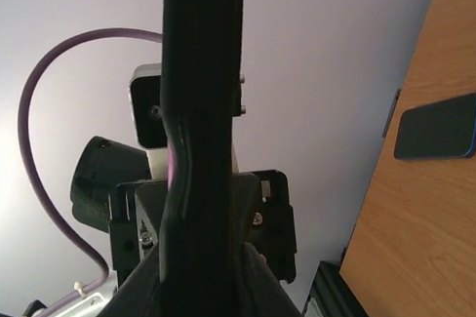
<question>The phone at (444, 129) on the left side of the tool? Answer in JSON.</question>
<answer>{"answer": false}</answer>
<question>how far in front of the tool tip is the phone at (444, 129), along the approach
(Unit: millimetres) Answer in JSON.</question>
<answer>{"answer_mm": 319}</answer>
